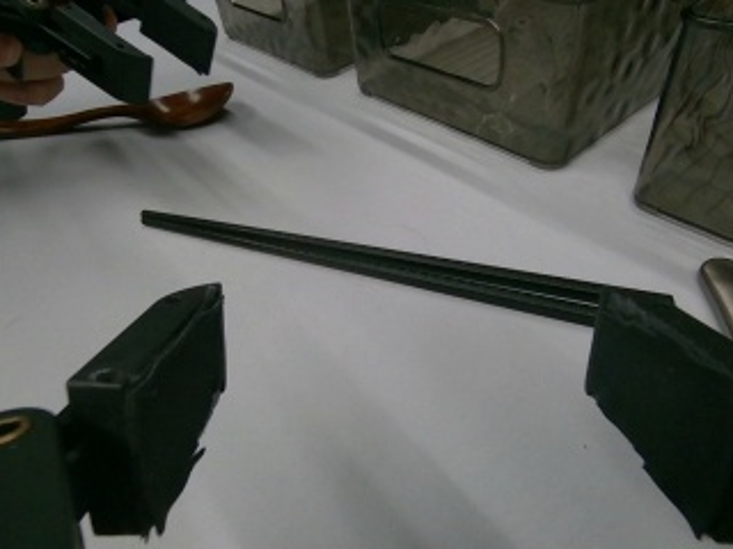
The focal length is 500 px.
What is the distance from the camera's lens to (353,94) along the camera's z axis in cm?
31.8

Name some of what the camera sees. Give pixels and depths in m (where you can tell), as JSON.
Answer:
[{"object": "brown wooden spoon", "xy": [122, 113]}, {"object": "chopsticks", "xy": [388, 266], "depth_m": 0.206}]

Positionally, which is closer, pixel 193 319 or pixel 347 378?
pixel 193 319

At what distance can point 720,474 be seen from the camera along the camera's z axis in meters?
0.067

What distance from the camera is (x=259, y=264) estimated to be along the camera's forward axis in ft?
0.725

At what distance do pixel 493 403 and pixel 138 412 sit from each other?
0.122 meters

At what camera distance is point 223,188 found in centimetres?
26.7

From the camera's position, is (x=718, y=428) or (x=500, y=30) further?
(x=500, y=30)

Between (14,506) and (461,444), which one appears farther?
(461,444)

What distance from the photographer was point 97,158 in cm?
30.9

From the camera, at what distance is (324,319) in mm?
194

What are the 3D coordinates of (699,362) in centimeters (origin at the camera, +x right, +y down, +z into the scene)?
(4.7, 1.2, 7.0)

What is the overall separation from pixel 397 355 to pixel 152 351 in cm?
11.8

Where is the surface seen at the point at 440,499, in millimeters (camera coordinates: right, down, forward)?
(21, 64, 142)

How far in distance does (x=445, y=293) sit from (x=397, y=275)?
0.021m

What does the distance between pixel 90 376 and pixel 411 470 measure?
0.357 feet

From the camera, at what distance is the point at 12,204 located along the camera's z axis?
28.5 centimetres

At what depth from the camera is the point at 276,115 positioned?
1.038 ft
